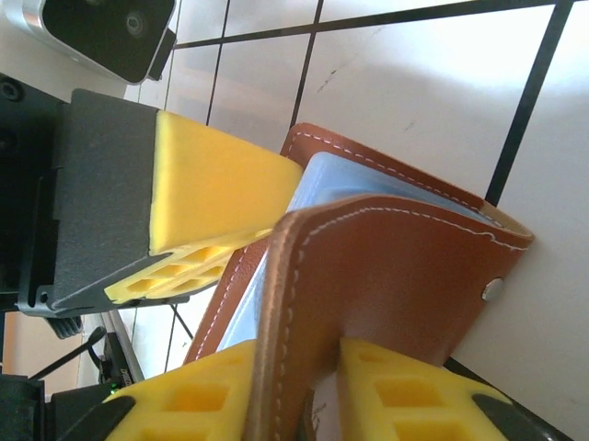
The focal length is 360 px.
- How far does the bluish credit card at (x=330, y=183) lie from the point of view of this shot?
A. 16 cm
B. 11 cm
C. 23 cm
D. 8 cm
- D. 8 cm
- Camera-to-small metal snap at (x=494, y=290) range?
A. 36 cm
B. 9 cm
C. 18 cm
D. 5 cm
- B. 9 cm
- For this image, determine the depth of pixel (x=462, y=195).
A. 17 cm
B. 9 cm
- B. 9 cm
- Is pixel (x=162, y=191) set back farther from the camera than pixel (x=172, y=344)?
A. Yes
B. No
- B. No
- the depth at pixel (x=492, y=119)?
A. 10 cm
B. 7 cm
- A. 10 cm
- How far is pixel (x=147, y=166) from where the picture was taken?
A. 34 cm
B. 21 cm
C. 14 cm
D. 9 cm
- D. 9 cm
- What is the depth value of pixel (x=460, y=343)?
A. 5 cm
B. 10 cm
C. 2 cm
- B. 10 cm
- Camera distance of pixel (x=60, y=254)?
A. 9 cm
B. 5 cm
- A. 9 cm
